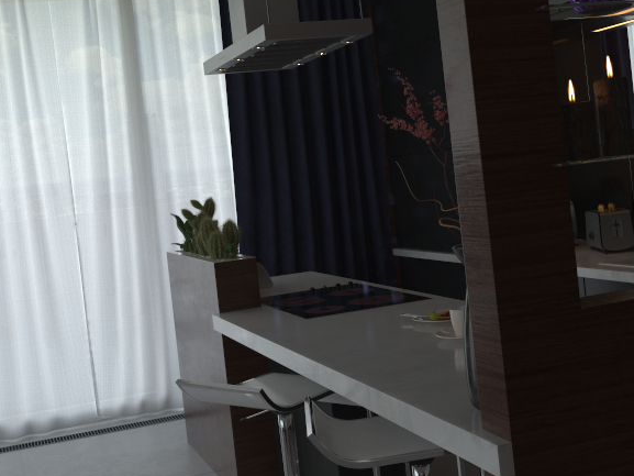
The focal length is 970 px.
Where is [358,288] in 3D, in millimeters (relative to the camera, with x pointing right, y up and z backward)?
(179, -215, -4186)

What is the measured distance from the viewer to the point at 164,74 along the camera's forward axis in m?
5.60

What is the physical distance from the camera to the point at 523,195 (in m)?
1.79

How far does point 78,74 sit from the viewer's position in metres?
5.42

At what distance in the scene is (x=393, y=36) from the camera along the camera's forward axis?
5.60 meters

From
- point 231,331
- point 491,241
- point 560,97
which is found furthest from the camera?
point 231,331

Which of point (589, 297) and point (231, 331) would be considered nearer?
point (589, 297)

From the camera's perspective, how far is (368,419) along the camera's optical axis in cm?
255

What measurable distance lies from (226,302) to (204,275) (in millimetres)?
220

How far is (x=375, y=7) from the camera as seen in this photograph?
5.80 meters

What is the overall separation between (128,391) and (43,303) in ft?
2.28

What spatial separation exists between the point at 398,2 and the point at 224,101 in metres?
1.17

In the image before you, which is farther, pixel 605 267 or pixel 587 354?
pixel 605 267

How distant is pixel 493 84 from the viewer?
1.76 metres

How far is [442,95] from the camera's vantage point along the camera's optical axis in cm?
514

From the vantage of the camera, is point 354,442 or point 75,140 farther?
point 75,140

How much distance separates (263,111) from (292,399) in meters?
3.08

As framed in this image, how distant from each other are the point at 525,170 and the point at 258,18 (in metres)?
2.66

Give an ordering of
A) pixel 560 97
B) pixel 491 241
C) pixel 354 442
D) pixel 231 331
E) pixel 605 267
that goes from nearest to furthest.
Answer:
pixel 491 241 < pixel 560 97 < pixel 354 442 < pixel 231 331 < pixel 605 267

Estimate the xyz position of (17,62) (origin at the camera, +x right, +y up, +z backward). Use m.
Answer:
(-1.64, 0.96, -5.25)

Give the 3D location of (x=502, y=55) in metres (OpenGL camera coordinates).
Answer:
(0.34, 0.33, -1.76)

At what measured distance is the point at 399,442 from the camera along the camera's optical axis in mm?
2304

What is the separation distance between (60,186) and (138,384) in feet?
3.97
